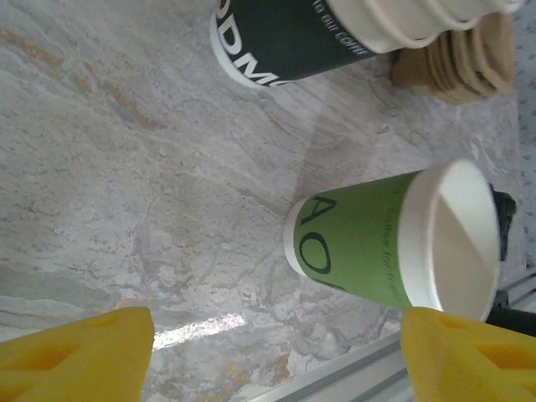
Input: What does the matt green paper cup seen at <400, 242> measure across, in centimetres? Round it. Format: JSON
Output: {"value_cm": 7}
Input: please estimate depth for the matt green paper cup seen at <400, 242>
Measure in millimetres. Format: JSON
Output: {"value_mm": 151}
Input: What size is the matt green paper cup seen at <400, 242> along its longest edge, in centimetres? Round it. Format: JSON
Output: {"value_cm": 13}
